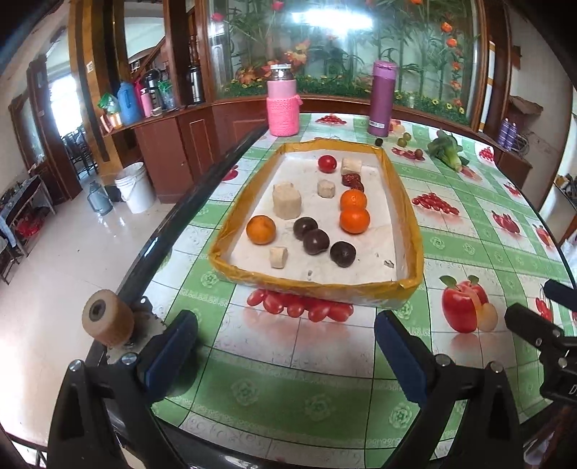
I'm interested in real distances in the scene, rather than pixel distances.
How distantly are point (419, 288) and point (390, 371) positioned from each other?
0.305 ft

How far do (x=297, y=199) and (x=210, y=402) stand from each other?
22.7 cm

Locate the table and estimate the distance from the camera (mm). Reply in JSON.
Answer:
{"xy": [299, 389], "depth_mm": 143}

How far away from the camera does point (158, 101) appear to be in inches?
46.87

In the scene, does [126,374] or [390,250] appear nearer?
[126,374]

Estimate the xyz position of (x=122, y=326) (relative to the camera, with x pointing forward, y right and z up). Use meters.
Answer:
(0.097, -0.094, -0.045)

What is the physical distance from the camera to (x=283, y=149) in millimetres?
375

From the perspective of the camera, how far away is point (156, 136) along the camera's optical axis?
3.913 feet

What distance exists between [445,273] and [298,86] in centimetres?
133.7

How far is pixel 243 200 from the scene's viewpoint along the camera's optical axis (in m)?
0.252

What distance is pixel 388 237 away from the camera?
0.243m

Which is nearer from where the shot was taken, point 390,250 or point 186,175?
point 390,250

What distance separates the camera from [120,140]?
4.508ft

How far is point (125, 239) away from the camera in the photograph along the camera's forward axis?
140.5 cm

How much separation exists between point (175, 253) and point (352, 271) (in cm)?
20.1

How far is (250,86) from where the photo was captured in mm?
1104

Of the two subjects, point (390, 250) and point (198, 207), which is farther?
point (198, 207)

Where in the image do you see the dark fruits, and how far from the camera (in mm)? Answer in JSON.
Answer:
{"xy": [315, 240], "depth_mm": 223}

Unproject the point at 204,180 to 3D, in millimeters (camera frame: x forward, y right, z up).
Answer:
(343, -136, 114)
